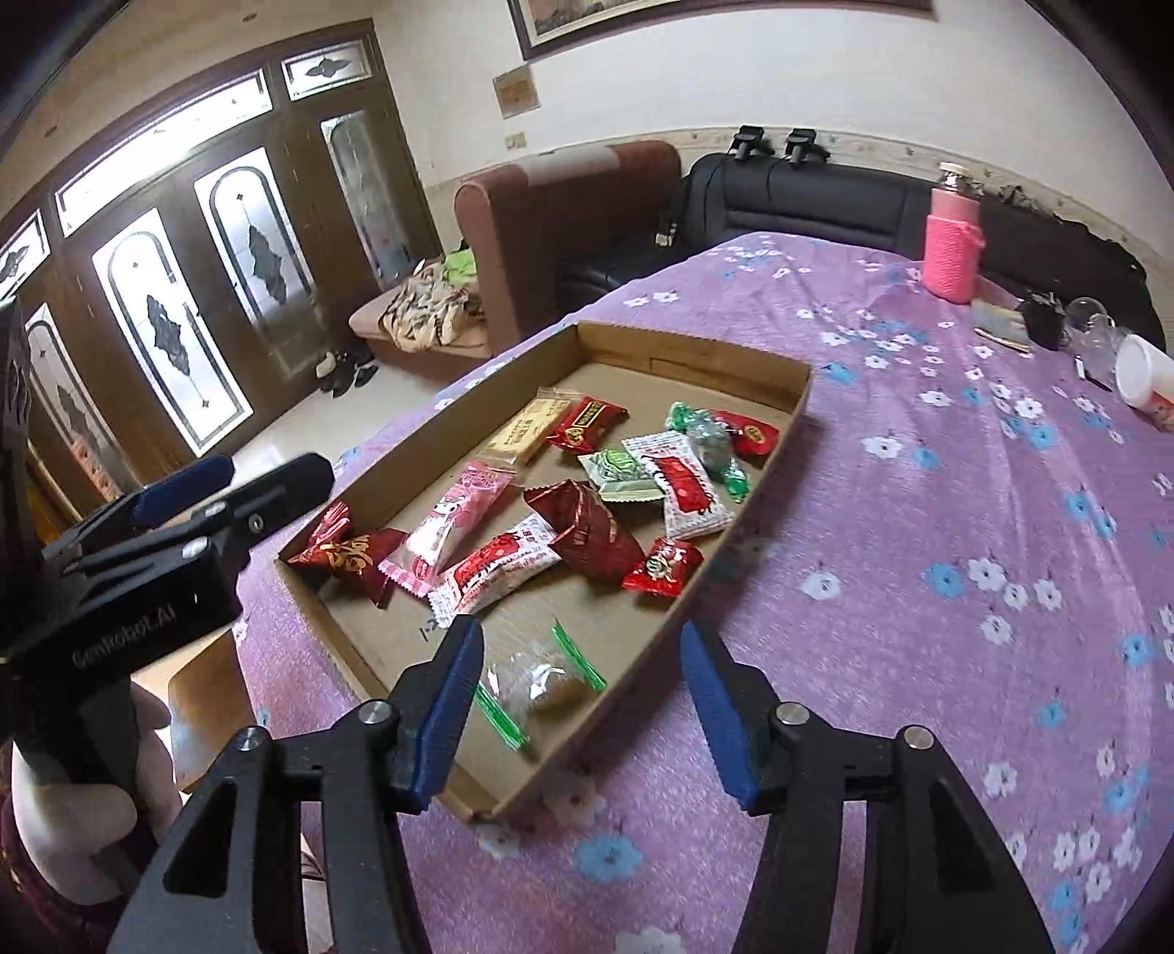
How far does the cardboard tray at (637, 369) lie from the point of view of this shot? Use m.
The cardboard tray at (637, 369) sits 0.355 meters from the camera.
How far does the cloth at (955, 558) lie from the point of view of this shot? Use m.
The cloth at (955, 558) sits 0.183 meters from the camera.
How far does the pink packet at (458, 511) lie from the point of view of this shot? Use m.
The pink packet at (458, 511) sits 0.247 meters from the camera.
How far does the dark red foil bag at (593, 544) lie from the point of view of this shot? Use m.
The dark red foil bag at (593, 544) sits 0.205 meters from the camera.
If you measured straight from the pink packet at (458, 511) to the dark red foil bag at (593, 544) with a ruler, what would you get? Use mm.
As the crow flies, the pink packet at (458, 511) to the dark red foil bag at (593, 544) is 86 millimeters.
